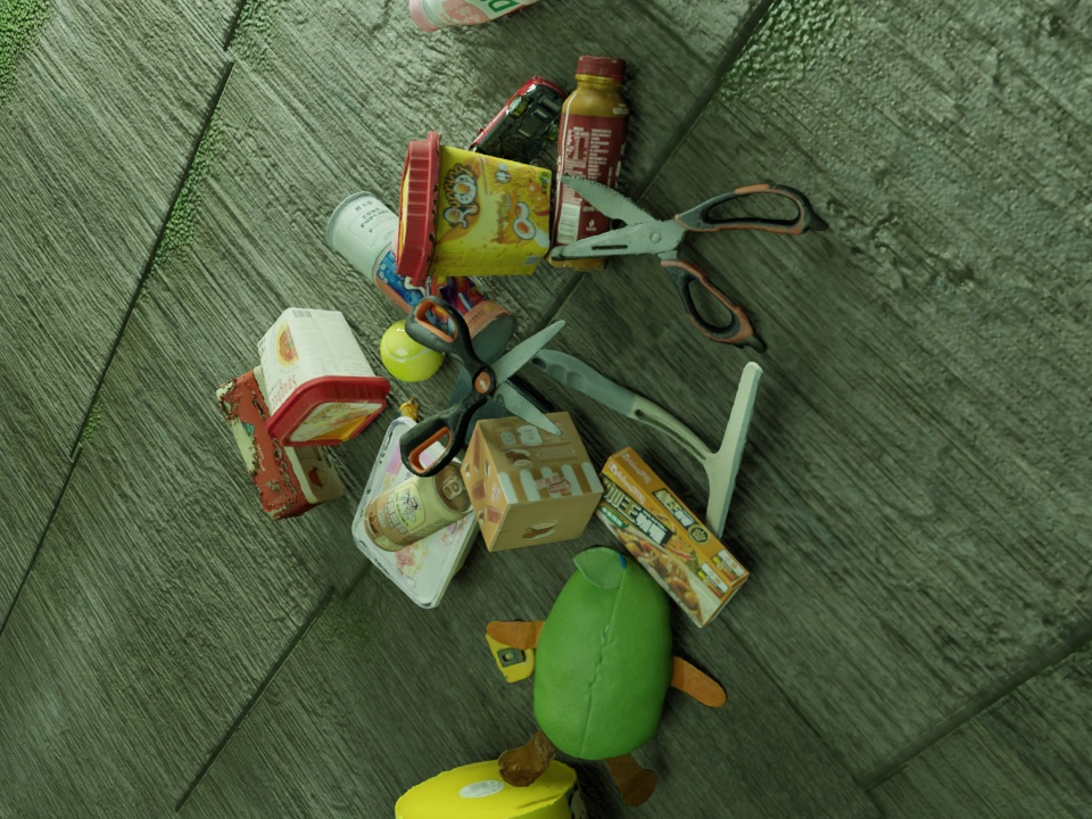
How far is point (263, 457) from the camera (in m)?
1.148
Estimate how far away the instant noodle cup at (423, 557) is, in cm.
108.7
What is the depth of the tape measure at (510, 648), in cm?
106.9
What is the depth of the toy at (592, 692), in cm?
95.7
